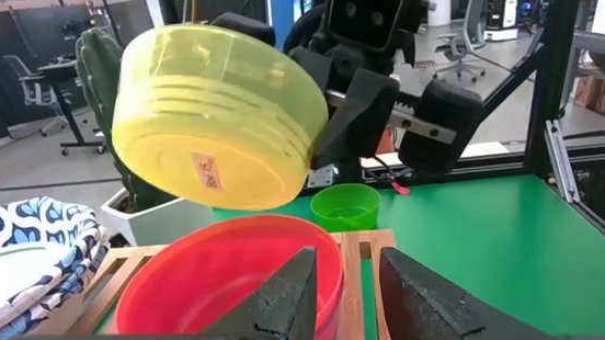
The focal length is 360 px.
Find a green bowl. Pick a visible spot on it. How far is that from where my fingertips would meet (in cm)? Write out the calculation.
Where the fingertips would meet: at (349, 262), depth ≈ 11.0 cm
Green bowl: at (346, 203), depth ≈ 67.3 cm
Ahead = object depth - fingertip depth = 67.3 - 11.0 = 56.3 cm
Right of the fingertips ≈ 4.7 cm
Down from the fingertips ≈ -1.3 cm
Distance = sqrt(ahead^2 + right^2 + down^2) = sqrt(56.3^2 + 4.7^2 + (-1.3)^2) = 56.5 cm
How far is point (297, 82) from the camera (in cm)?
17.5
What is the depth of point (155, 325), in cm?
19.7
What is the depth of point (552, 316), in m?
0.419
